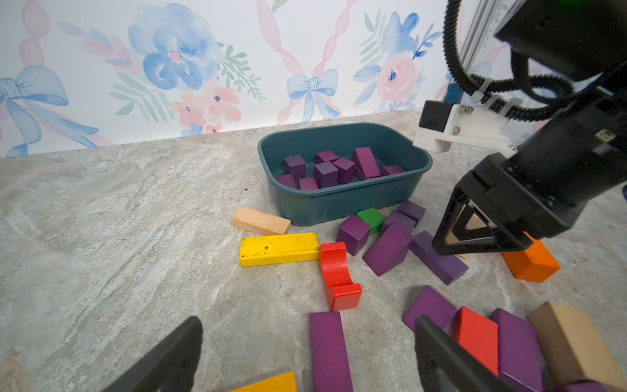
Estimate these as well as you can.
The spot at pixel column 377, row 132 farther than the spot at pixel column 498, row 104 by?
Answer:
23.9 centimetres
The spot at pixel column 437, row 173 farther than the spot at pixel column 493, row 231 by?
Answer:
23.5 centimetres
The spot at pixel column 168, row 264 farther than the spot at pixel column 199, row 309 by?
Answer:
3.5 centimetres
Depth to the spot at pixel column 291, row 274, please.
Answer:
24.4 centimetres
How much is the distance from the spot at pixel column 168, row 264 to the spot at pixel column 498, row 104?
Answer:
34.1 centimetres
